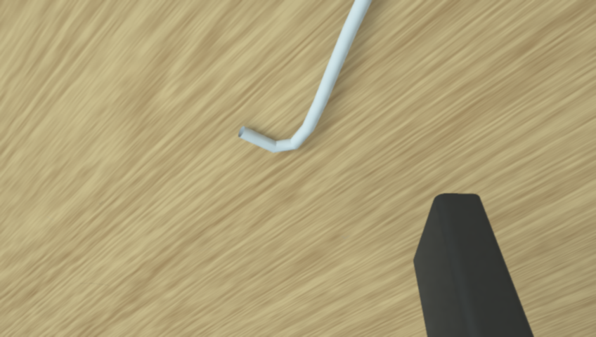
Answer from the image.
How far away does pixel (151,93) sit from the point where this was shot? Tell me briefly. The depth is 17.8 centimetres.
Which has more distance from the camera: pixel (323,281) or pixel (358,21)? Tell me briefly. Pixel (323,281), I'd say.
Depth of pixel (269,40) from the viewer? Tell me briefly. About 16.6 centimetres from the camera.
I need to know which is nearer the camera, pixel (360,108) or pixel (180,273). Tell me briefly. That would be pixel (360,108).
